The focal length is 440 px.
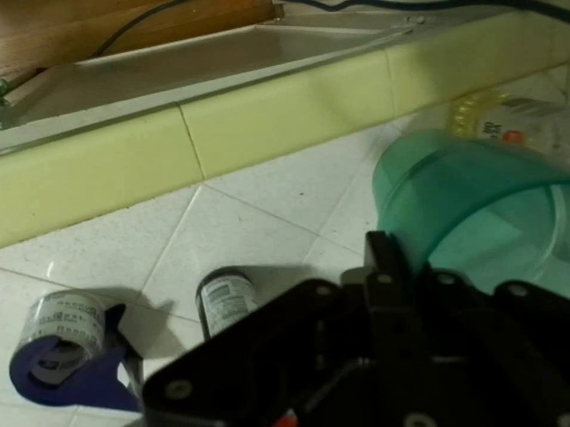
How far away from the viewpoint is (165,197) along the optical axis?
0.311m

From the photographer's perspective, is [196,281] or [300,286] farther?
[196,281]

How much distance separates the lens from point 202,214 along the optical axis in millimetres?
325

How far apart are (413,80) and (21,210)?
0.941 feet

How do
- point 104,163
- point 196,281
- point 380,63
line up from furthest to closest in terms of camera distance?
point 196,281 → point 380,63 → point 104,163

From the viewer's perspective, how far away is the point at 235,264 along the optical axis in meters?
0.349

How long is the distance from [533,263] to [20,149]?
0.294 m

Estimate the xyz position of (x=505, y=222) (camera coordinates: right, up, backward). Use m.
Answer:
(0.100, -0.004, -0.193)

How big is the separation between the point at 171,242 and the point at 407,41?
230 millimetres

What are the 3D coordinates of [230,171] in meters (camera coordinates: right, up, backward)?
(-0.039, 0.030, -0.315)

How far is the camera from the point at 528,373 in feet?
0.261

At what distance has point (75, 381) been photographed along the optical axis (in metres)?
0.287

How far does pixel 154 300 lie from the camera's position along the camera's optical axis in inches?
13.41

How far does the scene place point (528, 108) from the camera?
0.955ft

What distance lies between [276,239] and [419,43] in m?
0.186

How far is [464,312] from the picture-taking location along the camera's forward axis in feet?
0.332

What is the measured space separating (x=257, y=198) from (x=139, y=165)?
0.087 meters

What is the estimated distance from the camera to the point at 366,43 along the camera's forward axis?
32.9 centimetres

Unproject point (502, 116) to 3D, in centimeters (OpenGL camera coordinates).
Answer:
(15.1, 6.8, -29.6)

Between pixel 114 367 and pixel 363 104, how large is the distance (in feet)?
0.833

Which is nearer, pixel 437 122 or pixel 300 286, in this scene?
pixel 300 286

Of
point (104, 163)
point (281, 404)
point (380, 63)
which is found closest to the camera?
point (281, 404)
